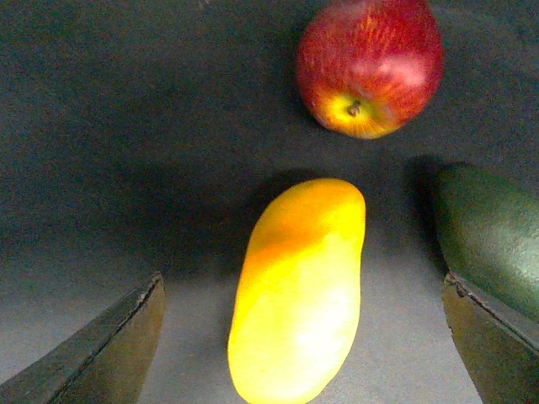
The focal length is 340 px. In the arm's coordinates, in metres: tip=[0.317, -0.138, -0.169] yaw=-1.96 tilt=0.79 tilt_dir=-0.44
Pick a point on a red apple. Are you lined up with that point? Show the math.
Red apple: at (370, 63)
Where the gripper would land if lowered vertically: (282, 285)
Gap right in the image ~ 0.035 m
Gap up in the image ~ 0.093 m
Image right, in the arm's axes = (cos(yaw), sin(yaw)) = (cos(-1.96), sin(-1.96)) = (-0.379, -0.925)
Image up, in the arm's axes = (-sin(yaw), cos(yaw)) = (0.925, -0.379)
Move = gap right * image right + gap up * image up = 0.035 * (-0.379, -0.925) + 0.093 * (0.925, -0.379) = (0.073, -0.068) m
New position = tip + move = (0.317, -0.138) + (0.073, -0.068) = (0.390, -0.206) m
Distance to move = sqrt(0.073**2 + (-0.068)**2) = 0.100 m
Lined up (within 0.02 m)? 0.100 >= 0.02, so no
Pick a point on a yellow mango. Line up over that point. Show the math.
Yellow mango: at (299, 290)
Where the gripper would land if lowered vertically: (282, 285)
Gap right in the image ~ 0.006 m
Gap up in the image ~ -0.002 m
Image right, in the arm's axes = (cos(yaw), sin(yaw)) = (cos(-1.96), sin(-1.96)) = (-0.379, -0.925)
Image up, in the arm's axes = (-sin(yaw), cos(yaw)) = (0.925, -0.379)
Move = gap right * image right + gap up * image up = 0.006 * (-0.379, -0.925) + (-0.002) * (0.925, -0.379) = (-0.004, -0.005) m
New position = tip + move = (0.317, -0.138) + (-0.004, -0.005) = (0.313, -0.143) m
Distance to move = sqrt((-0.004)**2 + (-0.005)**2) = 0.006 m
Already lined up (within 0.02 m)? 0.006 < 0.02, so yes
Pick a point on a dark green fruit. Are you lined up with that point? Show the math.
Dark green fruit: at (488, 231)
Where the gripper would land if lowered vertically: (282, 285)
Gap right in the image ~ 0.098 m
Gap up in the image ~ 0.027 m
Image right, in the arm's axes = (cos(yaw), sin(yaw)) = (cos(-1.96), sin(-1.96)) = (-0.379, -0.925)
Image up, in the arm's axes = (-sin(yaw), cos(yaw)) = (0.925, -0.379)
Move = gap right * image right + gap up * image up = 0.098 * (-0.379, -0.925) + 0.027 * (0.925, -0.379) = (-0.012, -0.101) m
New position = tip + move = (0.317, -0.138) + (-0.012, -0.101) = (0.305, -0.239) m
Distance to move = sqrt((-0.012)**2 + (-0.101)**2) = 0.102 m
Lined up (within 0.02 m)? 0.102 >= 0.02, so no
